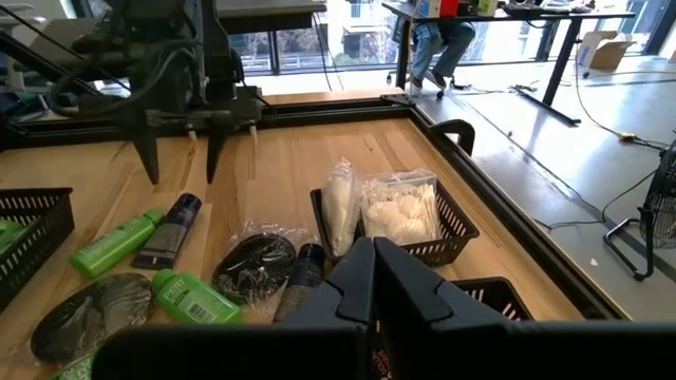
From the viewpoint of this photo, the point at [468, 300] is 7 cm away.
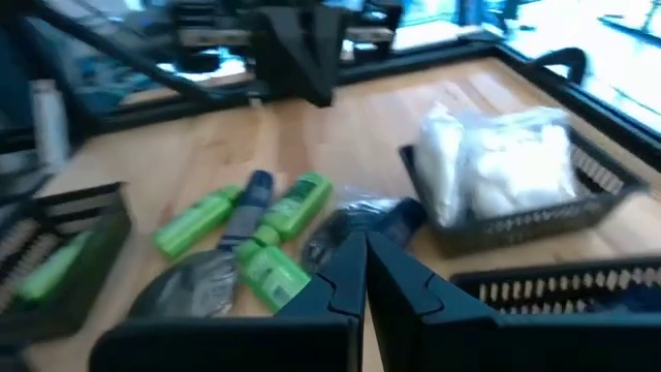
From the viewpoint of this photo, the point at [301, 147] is 45 cm away.
